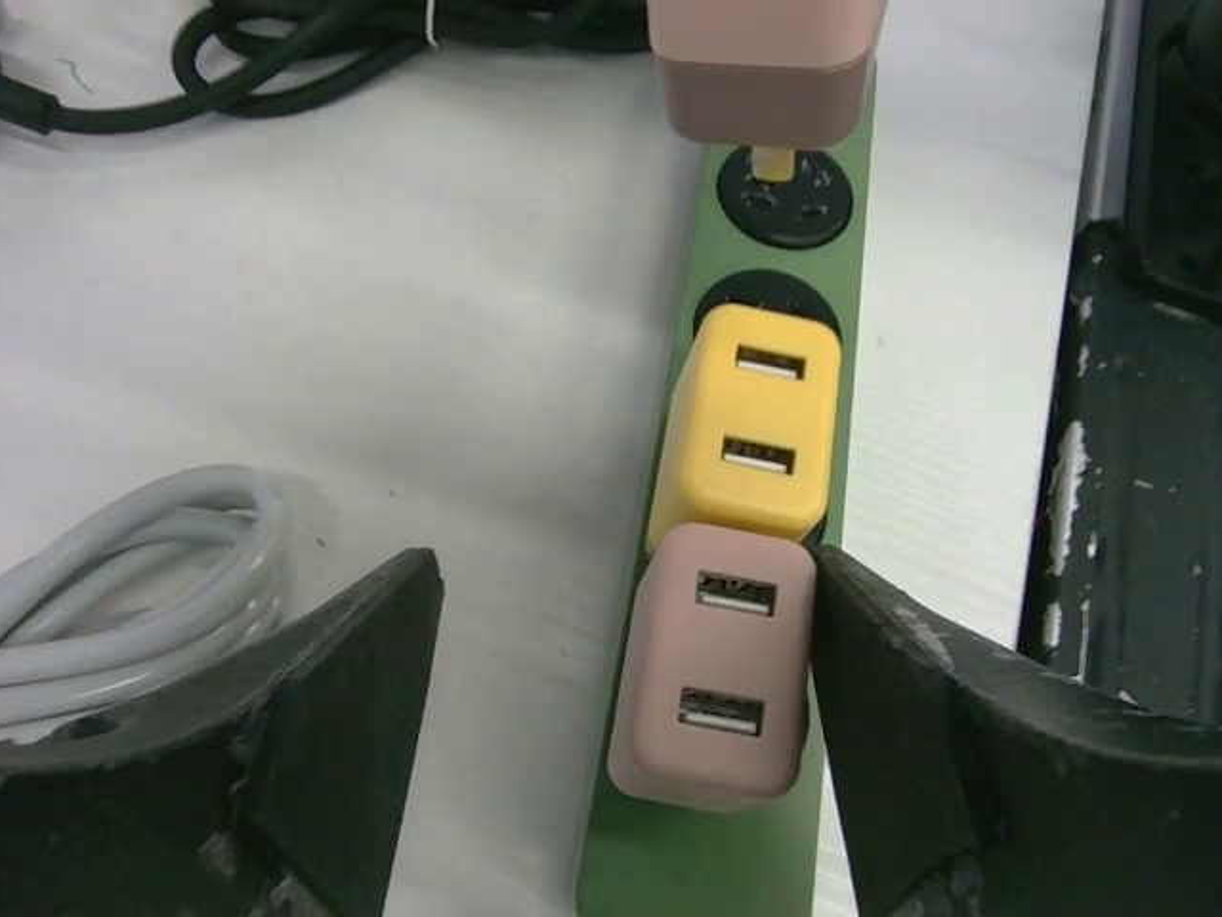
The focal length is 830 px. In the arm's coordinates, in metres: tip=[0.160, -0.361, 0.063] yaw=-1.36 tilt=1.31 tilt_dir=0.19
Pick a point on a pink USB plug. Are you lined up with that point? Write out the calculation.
Pink USB plug: at (711, 721)
Going straight down, the gripper lands at: (607, 633)
Gap right in the image ≈ 0.012 m
Gap up in the image ≈ -0.030 m
Image right, in the arm's axes = (cos(yaw), sin(yaw)) = (cos(-1.36), sin(-1.36)) = (0.209, -0.978)
Image up, in the arm's axes = (-sin(yaw), cos(yaw)) = (0.978, 0.209)
Move = gap right · image right + gap up · image up = 0.012 · (0.209, -0.978) + (-0.030) · (0.978, 0.209) = (-0.027, -0.018) m
New position = tip + move = (0.160, -0.361) + (-0.027, -0.018) = (0.133, -0.379) m
Length of the move = √((-0.027)² + (-0.018)²) = 0.032 m
Lined up (within 0.02 m)? 0.032 ≥ 0.02, so no
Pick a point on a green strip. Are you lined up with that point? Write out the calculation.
Green strip: at (676, 860)
Going straight down, the gripper lands at: (607, 633)
Gap right in the image ≈ 0.012 m
Gap up in the image ≈ -0.050 m
Image right, in the arm's axes = (cos(yaw), sin(yaw)) = (cos(-1.36), sin(-1.36)) = (0.209, -0.978)
Image up, in the arm's axes = (-sin(yaw), cos(yaw)) = (0.978, 0.209)
Move = gap right · image right + gap up · image up = 0.012 · (0.209, -0.978) + (-0.050) · (0.978, 0.209) = (-0.046, -0.022) m
New position = tip + move = (0.160, -0.361) + (-0.046, -0.022) = (0.114, -0.383) m
Length of the move = √((-0.046)² + (-0.022)²) = 0.051 m
Lined up (within 0.02 m)? 0.051 ≥ 0.02, so no
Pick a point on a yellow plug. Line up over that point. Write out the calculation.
Yellow plug: at (745, 463)
Going straight down, the gripper lands at: (607, 633)
Gap right in the image ≈ 0.020 m
Gap up in the image ≈ 0.011 m
Image right, in the arm's axes = (cos(yaw), sin(yaw)) = (cos(-1.36), sin(-1.36)) = (0.209, -0.978)
Image up, in the arm's axes = (-sin(yaw), cos(yaw)) = (0.978, 0.209)
Move = gap right · image right + gap up · image up = 0.020 · (0.209, -0.978) + 0.011 · (0.978, 0.209) = (0.015, -0.017) m
New position = tip + move = (0.160, -0.361) + (0.015, -0.017) = (0.175, -0.378) m
Length of the move = √(0.015² + (-0.017)²) = 0.023 m
Lined up to begin with (within 0.02 m)? 0.023 ≥ 0.02, so no
